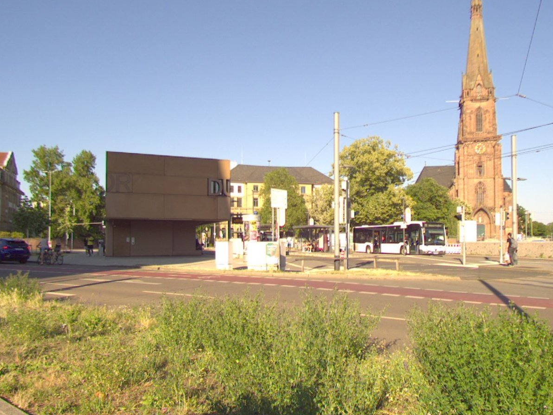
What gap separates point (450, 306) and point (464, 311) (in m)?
0.72

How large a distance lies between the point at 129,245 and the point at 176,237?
3.73m

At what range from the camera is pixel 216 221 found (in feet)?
120

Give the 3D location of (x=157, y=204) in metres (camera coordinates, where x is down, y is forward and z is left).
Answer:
(-0.19, 35.05, 8.85)

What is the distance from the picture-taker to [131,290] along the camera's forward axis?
14197 millimetres

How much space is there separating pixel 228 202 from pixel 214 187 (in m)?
1.57

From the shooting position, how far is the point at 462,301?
10.8 meters

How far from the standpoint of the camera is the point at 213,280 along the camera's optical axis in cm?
1699

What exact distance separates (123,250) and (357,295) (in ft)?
95.7

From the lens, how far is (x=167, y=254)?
38.6 m

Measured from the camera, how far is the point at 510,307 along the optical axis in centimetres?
989

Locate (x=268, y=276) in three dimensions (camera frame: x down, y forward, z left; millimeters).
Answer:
(2617, 18108, 302)

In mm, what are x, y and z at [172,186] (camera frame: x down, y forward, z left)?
(-1484, 35514, 7818)

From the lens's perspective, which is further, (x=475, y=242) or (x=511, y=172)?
(x=475, y=242)

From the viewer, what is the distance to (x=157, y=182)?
115 ft

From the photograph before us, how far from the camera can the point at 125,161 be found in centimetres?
3455

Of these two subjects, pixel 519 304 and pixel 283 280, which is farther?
pixel 283 280

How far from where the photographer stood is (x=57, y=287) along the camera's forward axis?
1576cm

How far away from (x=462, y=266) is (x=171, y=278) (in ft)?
55.9

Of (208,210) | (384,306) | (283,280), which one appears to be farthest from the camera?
(208,210)

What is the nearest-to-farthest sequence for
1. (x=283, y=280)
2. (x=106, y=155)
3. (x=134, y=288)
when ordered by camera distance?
1. (x=134, y=288)
2. (x=283, y=280)
3. (x=106, y=155)

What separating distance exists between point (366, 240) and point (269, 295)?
3547 centimetres

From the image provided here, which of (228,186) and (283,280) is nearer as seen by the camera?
(283,280)
